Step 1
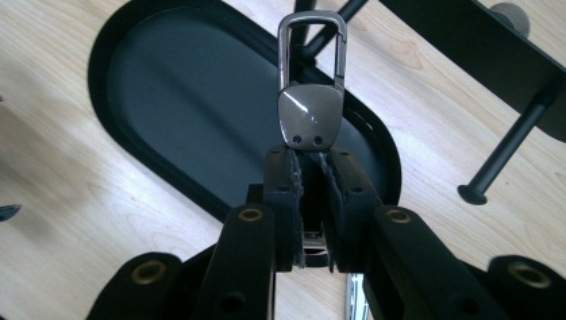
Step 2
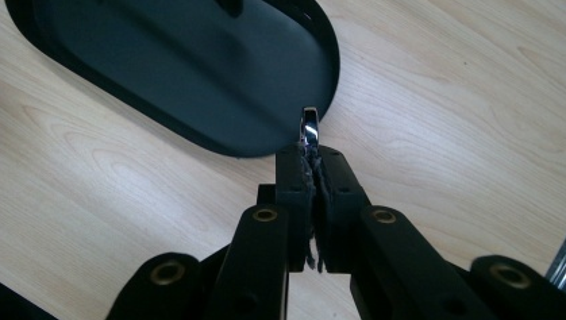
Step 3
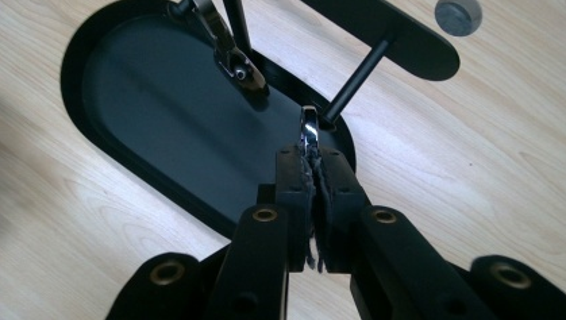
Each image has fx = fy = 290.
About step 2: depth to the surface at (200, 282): 6 cm.
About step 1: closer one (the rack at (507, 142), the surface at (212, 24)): The rack at (507, 142).
